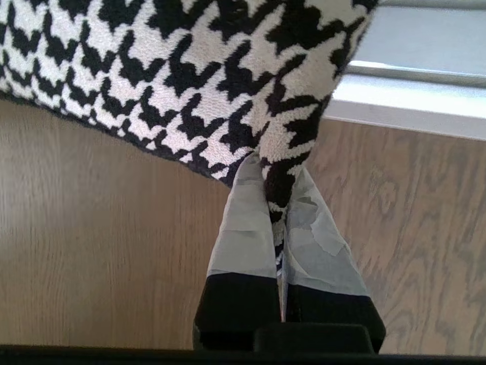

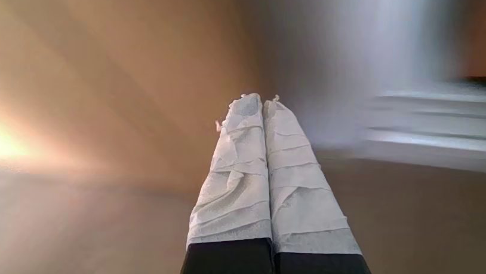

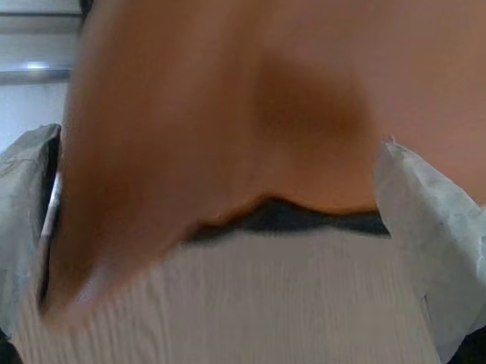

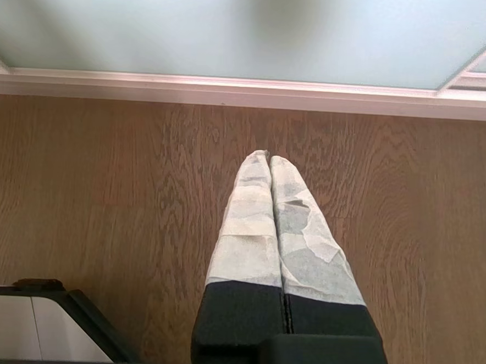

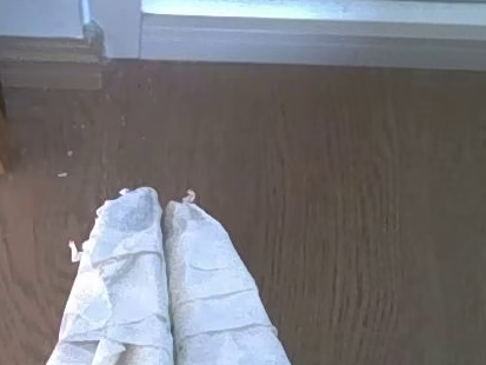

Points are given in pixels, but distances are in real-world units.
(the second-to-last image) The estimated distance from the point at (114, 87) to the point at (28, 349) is nineteen inches.
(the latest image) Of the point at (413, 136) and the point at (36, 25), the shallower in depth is the point at (36, 25).
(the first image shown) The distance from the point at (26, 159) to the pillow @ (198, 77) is sixteen inches.
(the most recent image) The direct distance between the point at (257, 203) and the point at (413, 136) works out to six inches.
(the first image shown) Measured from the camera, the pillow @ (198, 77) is four inches away.
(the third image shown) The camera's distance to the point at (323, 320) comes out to fifteen inches.
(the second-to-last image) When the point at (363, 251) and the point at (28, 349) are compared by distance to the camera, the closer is the point at (28, 349).
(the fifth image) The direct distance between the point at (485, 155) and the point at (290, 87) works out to seven inches.
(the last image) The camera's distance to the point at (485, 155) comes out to thirty inches.
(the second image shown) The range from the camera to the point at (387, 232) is twenty-seven inches.
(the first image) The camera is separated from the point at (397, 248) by twelve inches.
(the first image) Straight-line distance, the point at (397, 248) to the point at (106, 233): thirteen inches.
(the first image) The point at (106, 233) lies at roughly sixteen inches from the camera.
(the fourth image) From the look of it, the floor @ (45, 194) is twenty-seven inches from the camera.
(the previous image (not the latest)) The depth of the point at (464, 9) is eighteen inches.
